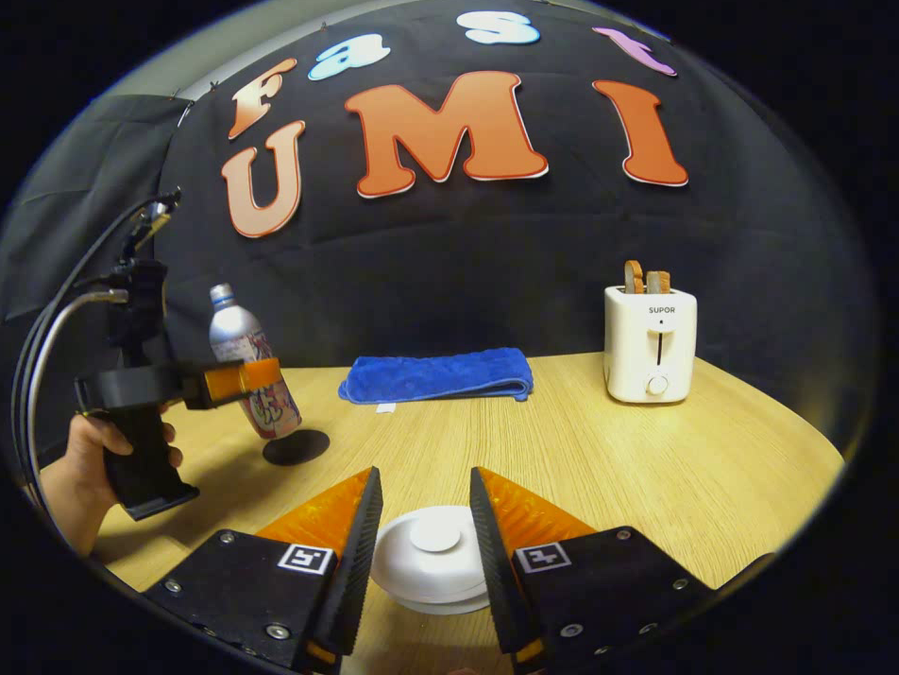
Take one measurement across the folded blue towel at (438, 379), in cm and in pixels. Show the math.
Physical size ≈ 34.5 cm
Opposite edges: (340, 386), (531, 373)
Size in pixels = √((531 − 340)² + (386 − 373)²) = 191 px
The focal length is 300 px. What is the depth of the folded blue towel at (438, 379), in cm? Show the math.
Distance = focal length × physical size / size in pixels = 300 × 34.5 / 191 = 54.2 cm
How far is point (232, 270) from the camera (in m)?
0.681
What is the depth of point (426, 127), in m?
0.435
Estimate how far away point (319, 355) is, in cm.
71.5
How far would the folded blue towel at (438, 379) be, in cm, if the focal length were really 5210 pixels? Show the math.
Distance = focal length × physical size / size in pixels = 5210 × 34.5 / 191 = 941.1 cm
